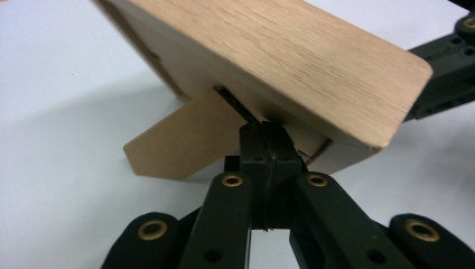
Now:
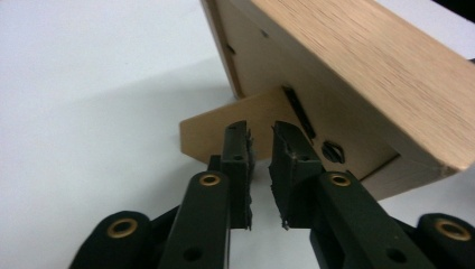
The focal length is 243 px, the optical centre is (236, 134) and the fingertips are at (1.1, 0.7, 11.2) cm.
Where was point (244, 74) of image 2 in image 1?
[177, 77]
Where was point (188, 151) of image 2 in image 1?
[144, 171]
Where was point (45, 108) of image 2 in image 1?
out of view
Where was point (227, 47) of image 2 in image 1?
[150, 54]
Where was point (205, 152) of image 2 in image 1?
[161, 169]
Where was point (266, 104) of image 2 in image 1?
[203, 108]
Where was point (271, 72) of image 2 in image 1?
[200, 73]
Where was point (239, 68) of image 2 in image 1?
[170, 72]
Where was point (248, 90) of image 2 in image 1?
[187, 91]
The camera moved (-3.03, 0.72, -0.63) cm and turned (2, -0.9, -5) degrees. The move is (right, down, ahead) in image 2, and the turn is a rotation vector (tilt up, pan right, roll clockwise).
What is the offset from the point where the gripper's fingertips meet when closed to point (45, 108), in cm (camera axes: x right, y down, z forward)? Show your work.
Same point in image 1: out of view, so can't triangulate
Depth by eye ≈ 16.8 cm
Right of the camera = (x − centre x) × depth / focal length = (45 − 236) × 16.8 / 243 = -13.2 cm
Down from the camera = (y − centre y) × depth / focal length = (108 − 134) × 16.8 / 243 = -1.8 cm
From the fingertips = (right, down, depth) − fingertips = (-13.2, -1.8, 16.8) − (1.1, 0.7, 11.2) = (-14.3, -2.5, 5.6) cm
Between the fingers? no
